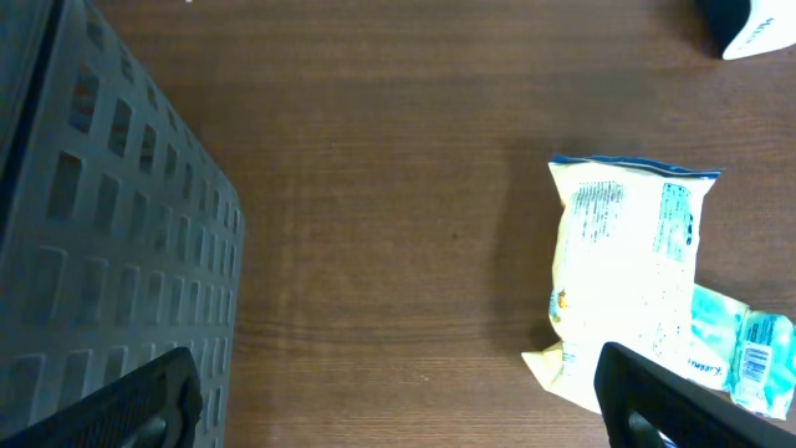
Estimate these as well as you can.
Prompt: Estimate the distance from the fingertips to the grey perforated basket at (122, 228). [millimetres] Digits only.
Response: 157

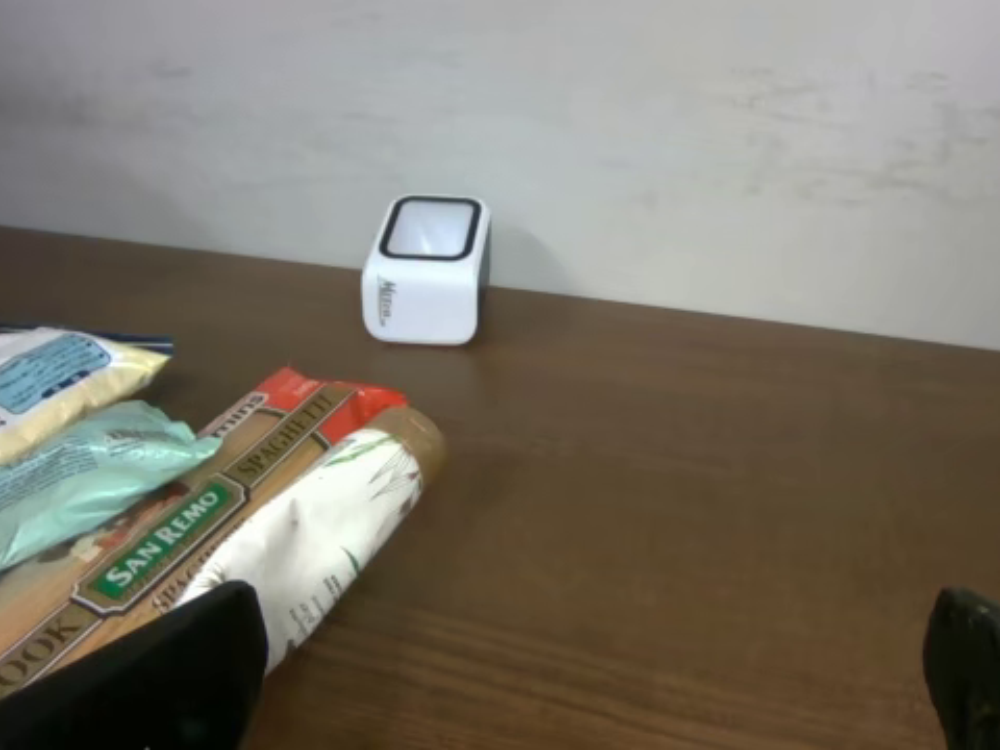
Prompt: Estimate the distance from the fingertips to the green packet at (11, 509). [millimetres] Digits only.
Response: 299

